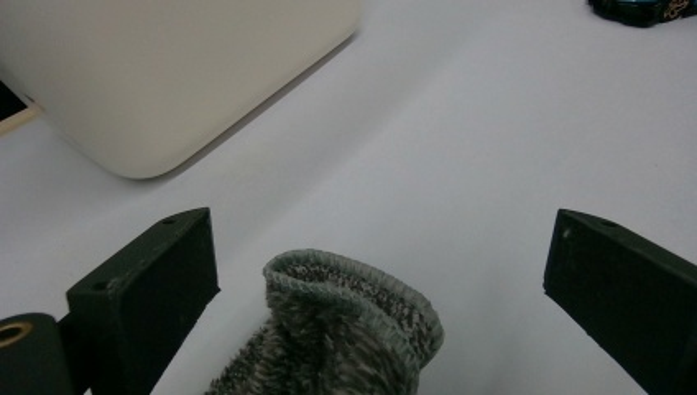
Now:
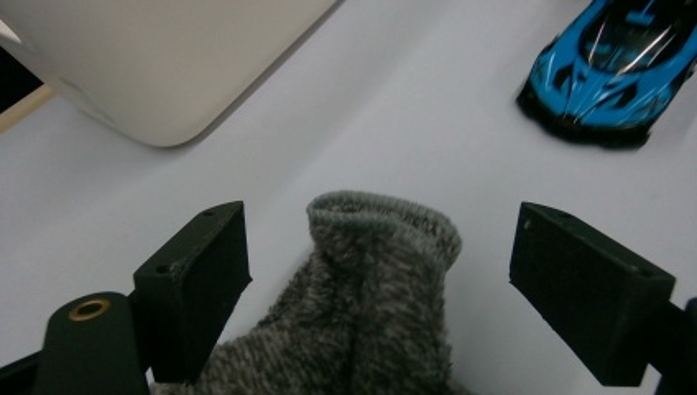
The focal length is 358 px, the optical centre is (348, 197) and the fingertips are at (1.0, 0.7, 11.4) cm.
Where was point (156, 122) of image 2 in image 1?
[127, 153]
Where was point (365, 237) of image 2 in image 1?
[327, 314]
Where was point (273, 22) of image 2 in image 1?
[270, 59]
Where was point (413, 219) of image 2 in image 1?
[387, 296]
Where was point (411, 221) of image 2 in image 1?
[385, 298]
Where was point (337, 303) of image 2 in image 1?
[290, 387]
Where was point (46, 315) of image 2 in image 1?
out of view
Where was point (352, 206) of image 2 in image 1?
[320, 269]
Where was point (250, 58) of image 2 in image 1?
[240, 94]
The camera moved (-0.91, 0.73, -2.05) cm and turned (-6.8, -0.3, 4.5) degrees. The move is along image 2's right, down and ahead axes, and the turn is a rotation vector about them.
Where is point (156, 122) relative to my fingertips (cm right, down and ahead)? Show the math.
Match in image 1: (127, 153)
Lens distortion: small
Corrected for the turn = (127, 153) rotated by (6.8, 0.3, -4.5) degrees = (121, 127)
Disparity in x = 121 - 156 = -35 px
Pixels from centre = 121 - 348 = -227 px
Depth = (focal length × move right - pixels from centre × move ahead) / disparity = (358 × (-0.91) - (-227) × (-2.05)) / (-35) = (-325.78 - 465.35) / (-35) = -791.13 / (-35) = 22.6 cm
Right of the camera = (x - centre x) × depth / focal length = (156 - 348) × 22.6 / 358 = -12.1 cm
Down from the camera = (y - centre y) × depth / focal length = (122 - 197) × 22.6 / 358 = -4.7 cm
Offset = (right, down, depth) - fingertips = (-12.1, -4.7, 22.6) - (1.0, 0.7, 11.4) = (-13.1, -5.4, 11.2) cm
Between the fingers? no
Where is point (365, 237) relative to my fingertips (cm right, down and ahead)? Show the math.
Match in image 1: (327, 314)
Lens distortion: small
Corrected for the turn = (327, 314) rotated by (6.8, 0.3, -4.5) degrees = (337, 270)
Disparity in y = 270 - 237 = 33 px
Pixels from centre = 270 - 197 = 73 px
Depth = (focal length × move down - pixels from centre × move ahead) / disparity = (358 × 0.73 - 73 × (-2.05)) / 33 = (261.34 - (-149.65)) / 33 = 410.99 / 33 = 12.5 cm
Right of the camera = (x - centre x) × depth / focal length = (365 - 348) × 12.5 / 358 = 0.6 cm
Down from the camera = (y - centre y) × depth / focal length = (237 - 197) × 12.5 / 358 = 1.4 cm
Offset = (right, down, depth) - fingertips = (0.6, 1.4, 12.5) - (1.0, 0.7, 11.4) = (-0.4, 0.7, 1.1) cm
Between the fingers? maybe
